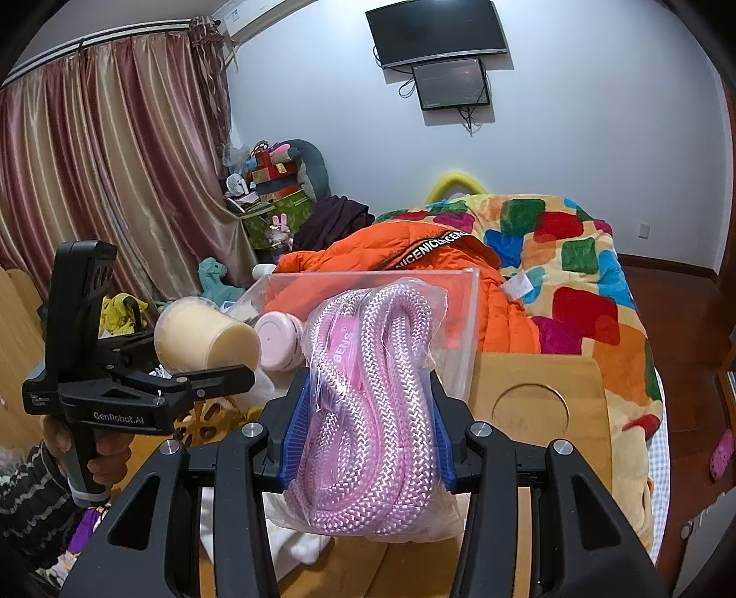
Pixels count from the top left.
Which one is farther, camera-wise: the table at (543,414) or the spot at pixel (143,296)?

The spot at pixel (143,296).

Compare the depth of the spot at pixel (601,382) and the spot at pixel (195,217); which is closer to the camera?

The spot at pixel (601,382).

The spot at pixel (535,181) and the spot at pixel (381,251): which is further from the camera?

The spot at pixel (535,181).

